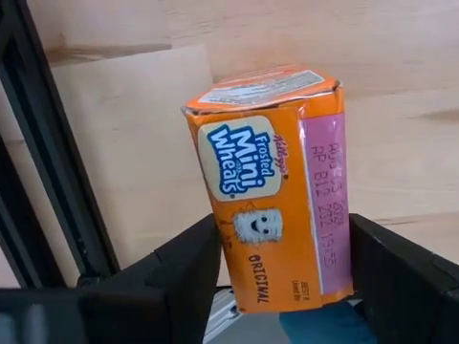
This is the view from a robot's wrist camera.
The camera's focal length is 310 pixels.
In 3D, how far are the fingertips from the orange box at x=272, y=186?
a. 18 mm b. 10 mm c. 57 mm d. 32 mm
d
